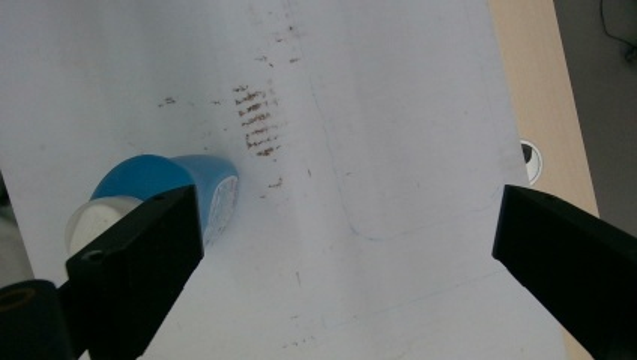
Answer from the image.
How far away does point column 525, row 258 sit from the point where this was shot?
8.7 cm

Say the depth of point column 526, row 297.
35.5 cm

From this vantage point, how far off is point column 308, row 257?
32.9 cm

